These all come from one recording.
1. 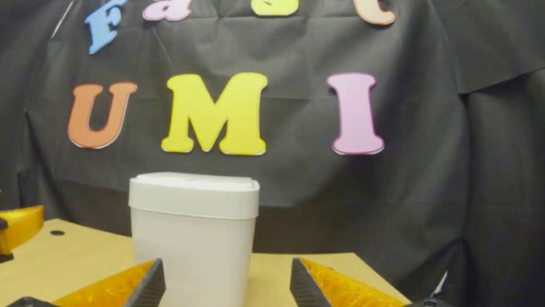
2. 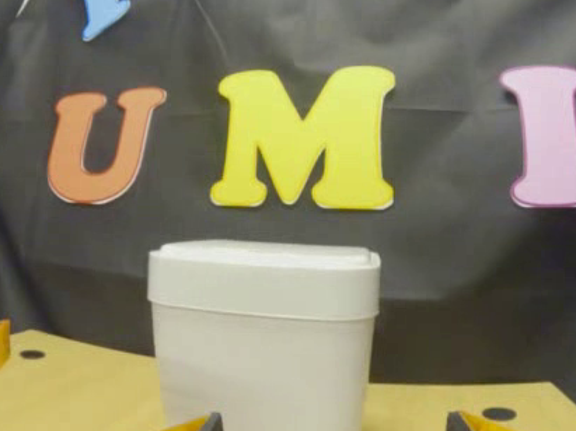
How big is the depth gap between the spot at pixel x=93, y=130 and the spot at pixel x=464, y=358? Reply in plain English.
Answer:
Something like 24.7 cm.
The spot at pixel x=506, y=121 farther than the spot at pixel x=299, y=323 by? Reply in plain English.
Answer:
It's 38.2 cm farther away.
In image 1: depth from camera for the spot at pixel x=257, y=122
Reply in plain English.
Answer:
Somewhere near 82.7 cm.
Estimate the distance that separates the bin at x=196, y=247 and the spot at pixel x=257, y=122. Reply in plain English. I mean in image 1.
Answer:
Approximately 55.9 cm.
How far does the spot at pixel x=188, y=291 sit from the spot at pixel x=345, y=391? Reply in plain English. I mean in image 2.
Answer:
roughly 16.1 cm
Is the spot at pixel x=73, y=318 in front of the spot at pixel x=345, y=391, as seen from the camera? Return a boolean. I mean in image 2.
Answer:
false
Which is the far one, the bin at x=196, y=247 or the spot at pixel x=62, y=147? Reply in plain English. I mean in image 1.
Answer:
The spot at pixel x=62, y=147 is deeper.
